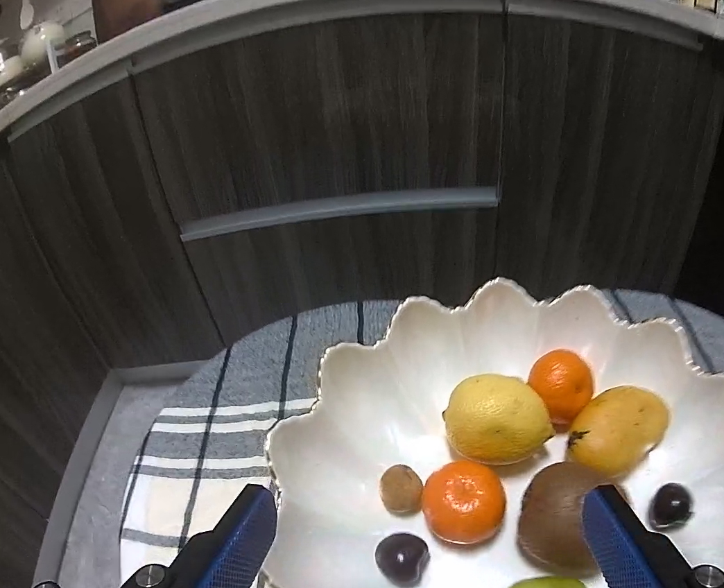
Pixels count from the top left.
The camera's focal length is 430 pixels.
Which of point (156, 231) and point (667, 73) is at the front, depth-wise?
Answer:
point (667, 73)
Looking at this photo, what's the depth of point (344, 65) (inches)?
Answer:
23.4 in
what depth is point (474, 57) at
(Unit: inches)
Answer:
22.5 in
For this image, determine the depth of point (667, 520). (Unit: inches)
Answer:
6.7 in
